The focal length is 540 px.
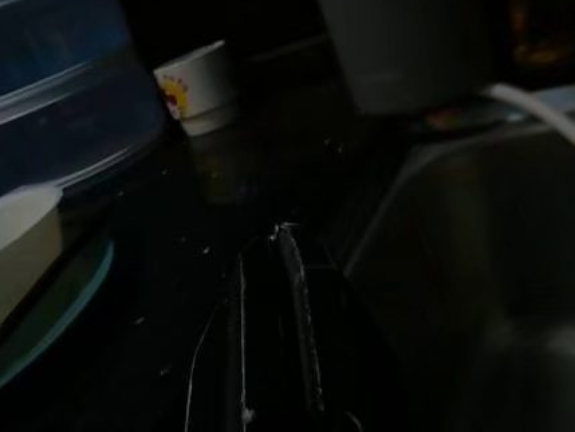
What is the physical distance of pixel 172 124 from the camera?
0.641 metres

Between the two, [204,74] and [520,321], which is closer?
[520,321]

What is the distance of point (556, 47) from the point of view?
398mm

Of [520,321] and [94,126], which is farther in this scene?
[94,126]

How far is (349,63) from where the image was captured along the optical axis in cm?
41.6

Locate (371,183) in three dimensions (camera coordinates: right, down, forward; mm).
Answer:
(55, -23, 365)

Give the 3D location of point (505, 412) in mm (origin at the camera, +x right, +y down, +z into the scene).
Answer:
(154, 138, 413)

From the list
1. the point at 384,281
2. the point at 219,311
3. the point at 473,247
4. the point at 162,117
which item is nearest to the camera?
the point at 219,311

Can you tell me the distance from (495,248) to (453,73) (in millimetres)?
132

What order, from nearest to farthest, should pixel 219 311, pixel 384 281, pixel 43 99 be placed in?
1. pixel 219 311
2. pixel 384 281
3. pixel 43 99

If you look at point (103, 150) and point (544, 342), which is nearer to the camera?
point (544, 342)

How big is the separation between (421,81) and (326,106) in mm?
122

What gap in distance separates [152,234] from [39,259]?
0.303 ft

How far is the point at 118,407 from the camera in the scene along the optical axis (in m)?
0.213

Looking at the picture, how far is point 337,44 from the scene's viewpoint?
1.369 feet

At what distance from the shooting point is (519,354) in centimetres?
44.0

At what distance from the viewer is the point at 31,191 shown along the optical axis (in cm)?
36.0

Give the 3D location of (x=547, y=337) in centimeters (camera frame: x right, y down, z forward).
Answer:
(19.6, 9.1, 44.0)

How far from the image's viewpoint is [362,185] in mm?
357

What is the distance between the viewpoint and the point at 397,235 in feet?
1.192

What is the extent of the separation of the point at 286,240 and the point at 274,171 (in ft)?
1.013

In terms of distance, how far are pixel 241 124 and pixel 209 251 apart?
268 millimetres

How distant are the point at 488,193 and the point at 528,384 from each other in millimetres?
146
